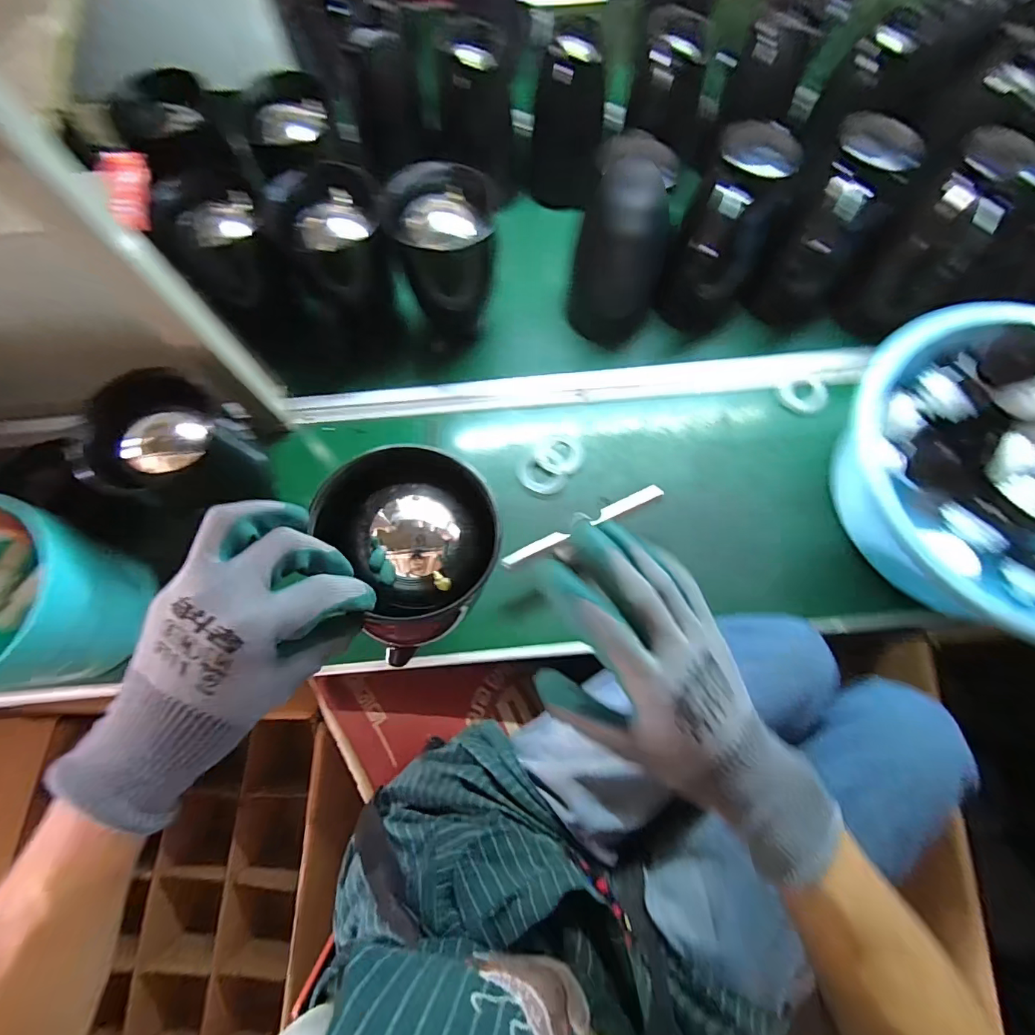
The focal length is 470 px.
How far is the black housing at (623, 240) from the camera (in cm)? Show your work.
Endpoints: (649, 135), (596, 345)
Actual span: about 27.0 cm
Span in the image = sqrt((649 - 596)^2 + (345 - 135)^2) = 217 px
Depth = focal length * actual span / span in the image = 470 * 27.0 / 217 = 58.5 cm
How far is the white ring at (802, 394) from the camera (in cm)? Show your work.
Endpoints: (776, 395), (829, 395)
Actual span: about 7.3 cm
Span in the image = 829 - 776 = 53 px
Depth = focal length * actual span / span in the image = 470 * 7.3 / 53 = 64.7 cm
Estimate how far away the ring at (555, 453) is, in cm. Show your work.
Endpoints: (532, 455), (584, 455)
Actual span: about 6.9 cm
Span in the image = 584 - 532 = 52 px
Depth = focal length * actual span / span in the image = 470 * 6.9 / 52 = 62.4 cm
